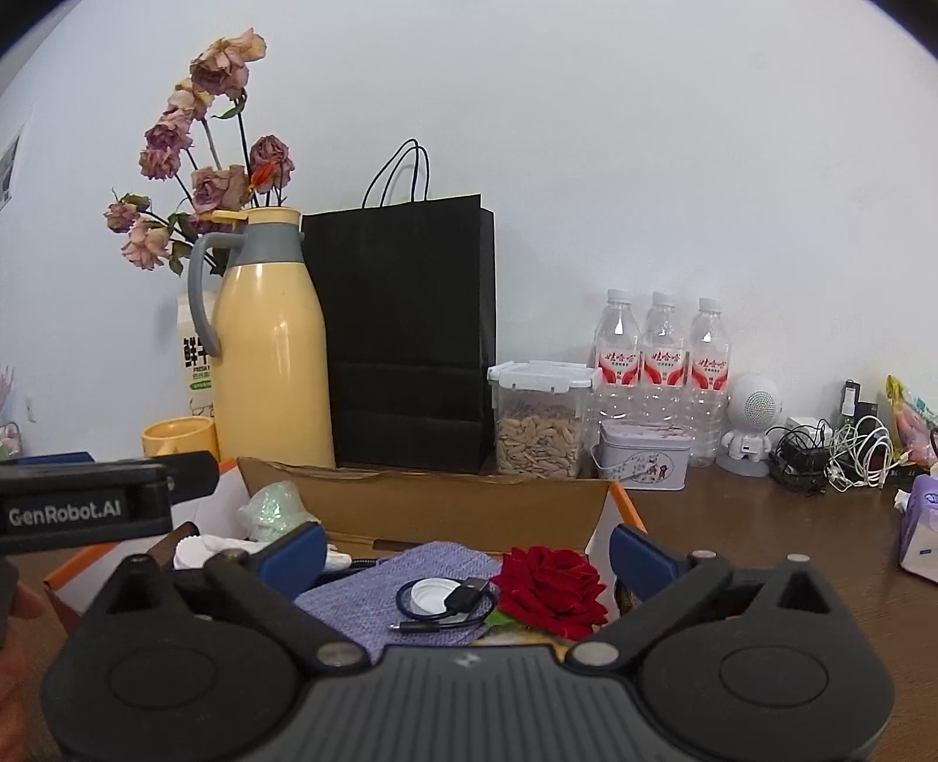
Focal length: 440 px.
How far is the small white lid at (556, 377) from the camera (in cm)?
49.5
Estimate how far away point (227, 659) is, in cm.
4.9
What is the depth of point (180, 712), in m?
0.036
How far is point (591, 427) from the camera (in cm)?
51.7
